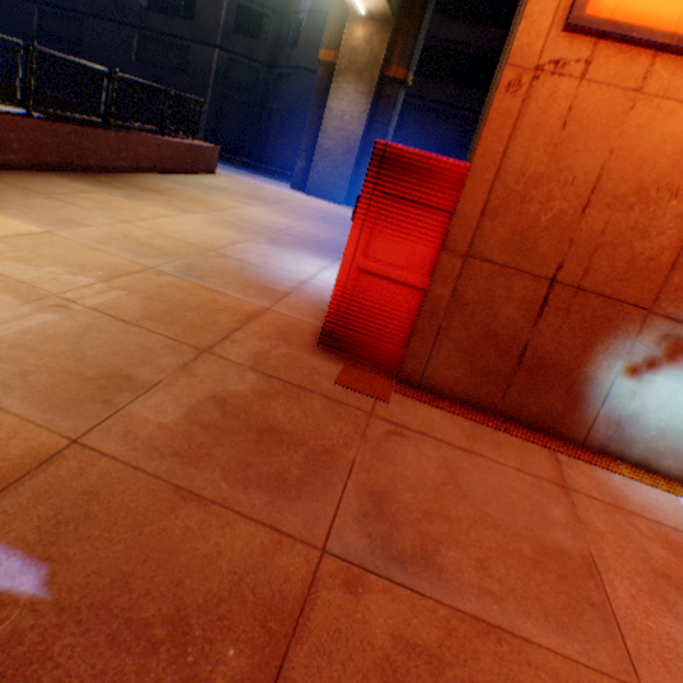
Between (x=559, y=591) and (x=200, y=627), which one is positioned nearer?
(x=200, y=627)

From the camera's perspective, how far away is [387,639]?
218cm

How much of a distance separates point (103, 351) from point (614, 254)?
4.05 m

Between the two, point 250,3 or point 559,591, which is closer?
point 559,591

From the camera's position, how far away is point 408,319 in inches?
181

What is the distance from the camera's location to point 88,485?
2.42 m

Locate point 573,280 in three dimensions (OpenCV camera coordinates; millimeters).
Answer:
(1885, -519, 4022)

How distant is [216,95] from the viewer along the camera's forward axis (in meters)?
28.3

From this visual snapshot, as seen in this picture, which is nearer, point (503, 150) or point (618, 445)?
point (503, 150)

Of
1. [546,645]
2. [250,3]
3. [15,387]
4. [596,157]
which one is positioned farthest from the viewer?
[250,3]

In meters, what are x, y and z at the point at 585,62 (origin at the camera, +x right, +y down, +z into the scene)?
(1.80, -2.08, 3.52)

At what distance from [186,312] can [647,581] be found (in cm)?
409

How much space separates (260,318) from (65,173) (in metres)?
7.14

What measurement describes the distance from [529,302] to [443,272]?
75 centimetres

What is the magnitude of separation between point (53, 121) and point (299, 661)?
33.6 ft

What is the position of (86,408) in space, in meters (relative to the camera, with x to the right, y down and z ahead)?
(-1.58, 0.40, 2.95)

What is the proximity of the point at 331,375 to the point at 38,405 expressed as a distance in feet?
7.50

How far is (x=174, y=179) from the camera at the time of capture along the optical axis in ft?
41.2

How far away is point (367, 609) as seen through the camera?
2283 millimetres

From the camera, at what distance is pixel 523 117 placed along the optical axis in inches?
146

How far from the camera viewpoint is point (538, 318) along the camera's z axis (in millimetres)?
4176

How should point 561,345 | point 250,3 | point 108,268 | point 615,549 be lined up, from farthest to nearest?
point 250,3
point 108,268
point 561,345
point 615,549

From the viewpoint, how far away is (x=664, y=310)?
3.95 m
